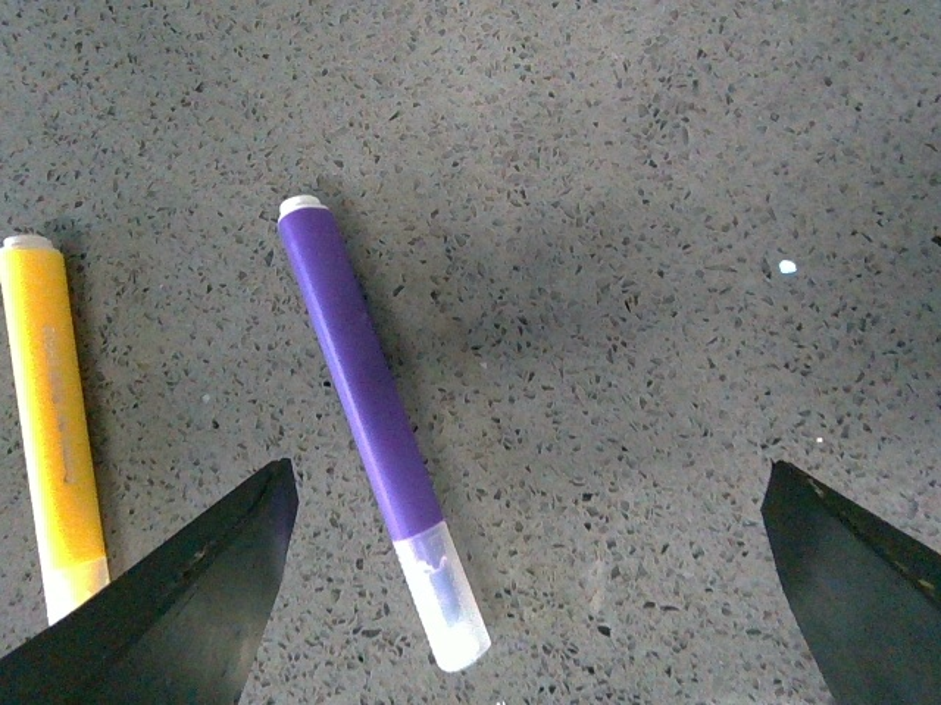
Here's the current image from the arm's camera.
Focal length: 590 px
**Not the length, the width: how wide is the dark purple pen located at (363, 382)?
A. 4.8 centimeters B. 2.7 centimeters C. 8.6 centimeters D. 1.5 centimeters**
D

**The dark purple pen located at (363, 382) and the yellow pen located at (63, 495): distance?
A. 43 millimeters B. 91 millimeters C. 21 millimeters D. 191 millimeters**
B

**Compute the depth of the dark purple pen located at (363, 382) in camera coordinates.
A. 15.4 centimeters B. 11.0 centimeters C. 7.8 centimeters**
A

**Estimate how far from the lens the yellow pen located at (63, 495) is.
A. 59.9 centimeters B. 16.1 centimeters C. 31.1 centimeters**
B

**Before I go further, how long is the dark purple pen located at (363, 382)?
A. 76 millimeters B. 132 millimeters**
B

